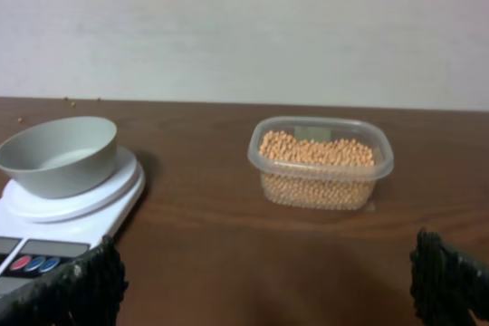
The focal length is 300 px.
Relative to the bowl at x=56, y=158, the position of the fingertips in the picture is lower.
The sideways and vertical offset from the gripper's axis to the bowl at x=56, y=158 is 0.259 meters to the left and 0.077 meters down.
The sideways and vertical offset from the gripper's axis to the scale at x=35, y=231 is 0.230 meters to the left and 0.116 meters down.
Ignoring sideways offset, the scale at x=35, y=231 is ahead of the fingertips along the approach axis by 0.165 meters.
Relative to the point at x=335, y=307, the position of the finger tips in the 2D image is higher.
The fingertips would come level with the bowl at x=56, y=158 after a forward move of 0.260 meters.
